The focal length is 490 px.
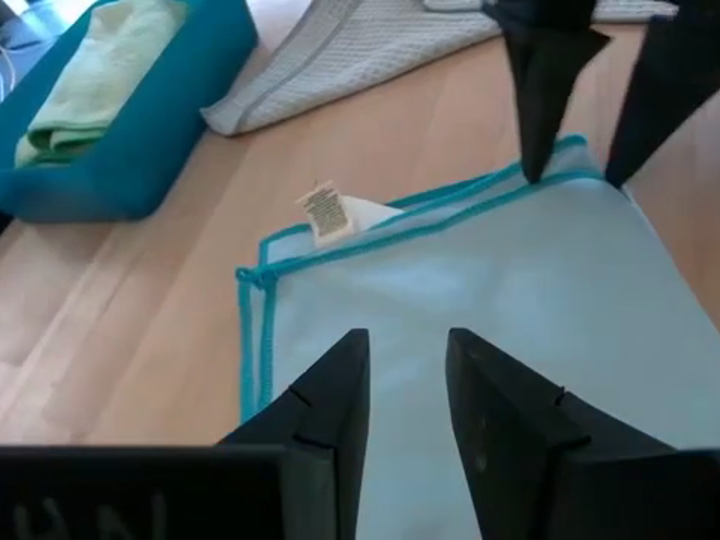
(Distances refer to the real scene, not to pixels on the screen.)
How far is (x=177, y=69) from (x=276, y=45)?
0.378ft

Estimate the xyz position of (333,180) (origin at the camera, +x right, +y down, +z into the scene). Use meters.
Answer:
(-0.017, -0.057, 0.312)

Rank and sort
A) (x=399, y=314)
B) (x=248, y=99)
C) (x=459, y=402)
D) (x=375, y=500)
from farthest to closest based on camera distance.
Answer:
(x=248, y=99), (x=399, y=314), (x=375, y=500), (x=459, y=402)

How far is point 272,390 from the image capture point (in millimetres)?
238

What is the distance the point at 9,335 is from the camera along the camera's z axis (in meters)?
0.34

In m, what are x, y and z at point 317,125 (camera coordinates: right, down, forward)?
(-0.031, -0.105, 0.354)

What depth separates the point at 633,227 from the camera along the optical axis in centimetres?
22.0

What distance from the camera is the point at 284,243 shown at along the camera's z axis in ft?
0.96

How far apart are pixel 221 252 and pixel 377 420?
15.8 centimetres

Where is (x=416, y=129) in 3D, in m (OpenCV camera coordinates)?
(0.036, -0.090, 0.313)

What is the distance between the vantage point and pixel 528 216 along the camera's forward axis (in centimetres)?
24.4

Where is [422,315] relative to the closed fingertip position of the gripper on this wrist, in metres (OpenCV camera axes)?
(0.020, 0.002, 0.123)

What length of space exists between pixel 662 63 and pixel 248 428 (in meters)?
0.23

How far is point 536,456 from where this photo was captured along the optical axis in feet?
0.21

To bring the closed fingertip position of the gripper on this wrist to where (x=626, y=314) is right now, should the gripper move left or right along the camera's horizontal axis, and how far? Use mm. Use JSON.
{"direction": "right", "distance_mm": 100}

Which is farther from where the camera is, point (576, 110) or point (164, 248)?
point (164, 248)

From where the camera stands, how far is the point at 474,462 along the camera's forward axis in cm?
8.6

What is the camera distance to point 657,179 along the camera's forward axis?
0.23m

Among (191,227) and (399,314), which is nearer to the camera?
(399,314)

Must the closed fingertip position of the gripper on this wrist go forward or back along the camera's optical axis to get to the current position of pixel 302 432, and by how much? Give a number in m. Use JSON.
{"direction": "back", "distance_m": 0.047}

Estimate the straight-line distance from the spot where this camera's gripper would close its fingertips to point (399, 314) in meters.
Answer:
0.13

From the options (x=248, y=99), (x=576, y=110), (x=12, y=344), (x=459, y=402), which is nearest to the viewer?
(x=459, y=402)

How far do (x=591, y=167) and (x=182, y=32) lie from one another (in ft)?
1.04

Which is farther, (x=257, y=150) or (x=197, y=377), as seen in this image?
(x=257, y=150)

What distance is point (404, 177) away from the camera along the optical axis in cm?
29.1

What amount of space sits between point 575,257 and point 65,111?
366mm

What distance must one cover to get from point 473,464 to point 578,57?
0.540 ft
